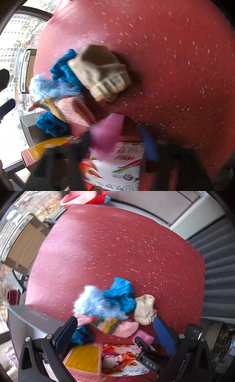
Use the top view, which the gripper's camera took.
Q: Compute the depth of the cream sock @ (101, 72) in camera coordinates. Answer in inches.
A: 4.1 in.
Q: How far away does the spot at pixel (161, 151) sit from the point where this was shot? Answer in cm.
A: 7.2 cm.
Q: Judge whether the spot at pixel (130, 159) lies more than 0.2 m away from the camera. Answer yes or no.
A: No.
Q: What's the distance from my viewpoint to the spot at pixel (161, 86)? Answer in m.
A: 0.119 m.
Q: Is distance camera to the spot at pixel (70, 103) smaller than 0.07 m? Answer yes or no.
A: No.
